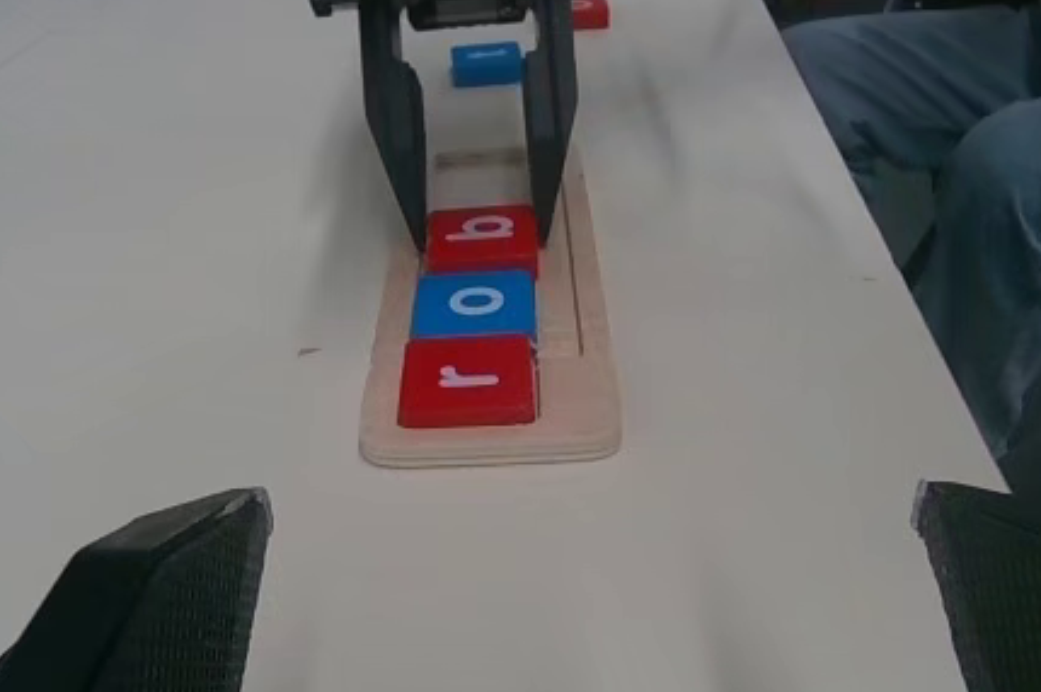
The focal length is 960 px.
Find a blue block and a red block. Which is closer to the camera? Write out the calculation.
Blue block: at (458, 303), depth ≈ 25.8 cm
Red block: at (458, 378), depth ≈ 23.2 cm
Comparison: 23.2 < 25.8
Closer: red block
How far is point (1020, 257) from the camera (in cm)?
85.0
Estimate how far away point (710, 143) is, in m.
0.352
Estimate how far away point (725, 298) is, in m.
0.269
